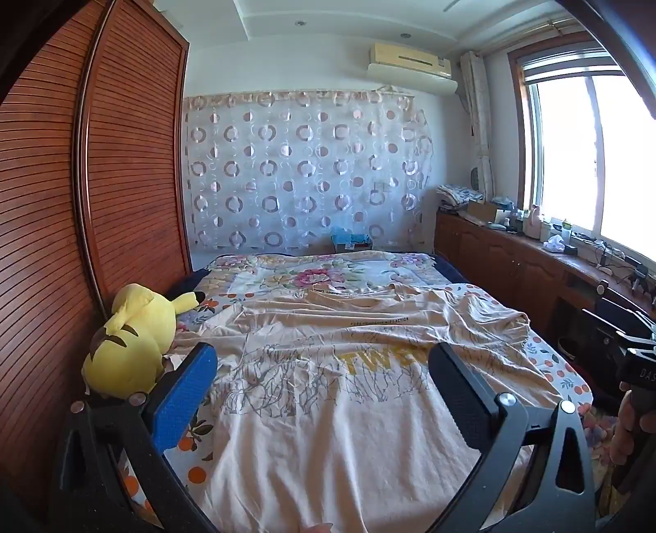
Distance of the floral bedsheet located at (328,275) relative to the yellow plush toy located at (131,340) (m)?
~0.97 m
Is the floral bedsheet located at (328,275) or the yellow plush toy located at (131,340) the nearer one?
Should be the yellow plush toy.
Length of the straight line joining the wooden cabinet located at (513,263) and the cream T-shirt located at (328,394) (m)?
About 1.59 m apart.
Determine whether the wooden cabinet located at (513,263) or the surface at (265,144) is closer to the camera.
The wooden cabinet located at (513,263) is closer.
